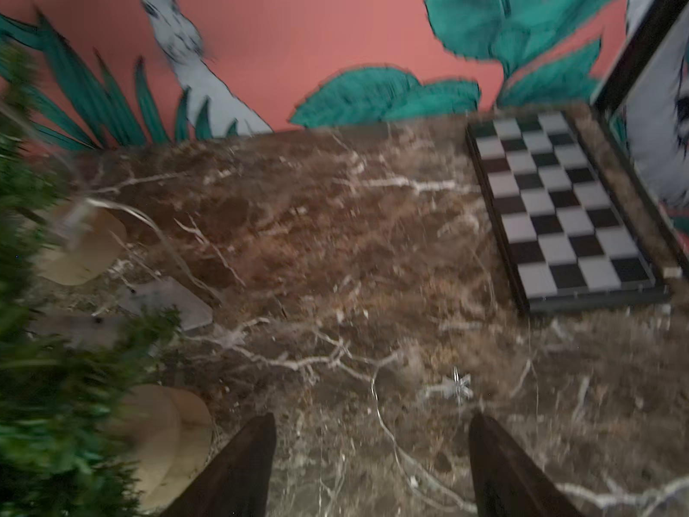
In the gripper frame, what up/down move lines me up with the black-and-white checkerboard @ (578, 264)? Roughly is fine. It's 0.05 meters down in the gripper's frame.
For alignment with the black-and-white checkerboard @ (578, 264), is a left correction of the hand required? no
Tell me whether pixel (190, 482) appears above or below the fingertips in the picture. In the picture, pixel (190, 482) is below the fingertips.
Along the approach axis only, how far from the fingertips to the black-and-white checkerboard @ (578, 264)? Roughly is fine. That'd be 0.22 meters.
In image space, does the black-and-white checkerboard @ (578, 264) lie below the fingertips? No.
